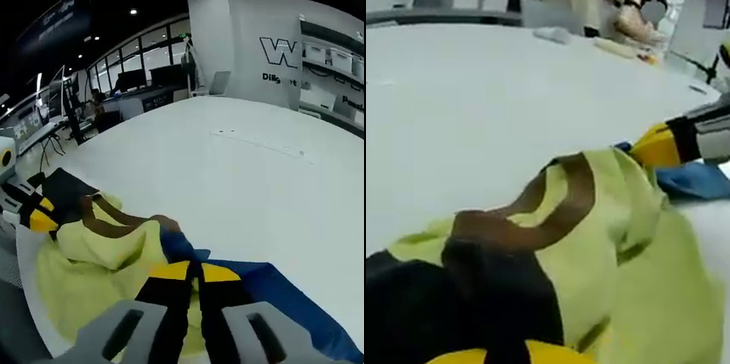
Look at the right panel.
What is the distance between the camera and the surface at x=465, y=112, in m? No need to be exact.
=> 0.35m
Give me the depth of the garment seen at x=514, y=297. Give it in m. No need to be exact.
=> 0.12m
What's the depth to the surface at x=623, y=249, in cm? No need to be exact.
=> 21cm
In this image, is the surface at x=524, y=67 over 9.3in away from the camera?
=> yes
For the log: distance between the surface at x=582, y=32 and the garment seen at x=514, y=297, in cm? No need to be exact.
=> 165cm
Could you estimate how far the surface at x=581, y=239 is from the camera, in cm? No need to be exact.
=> 16cm
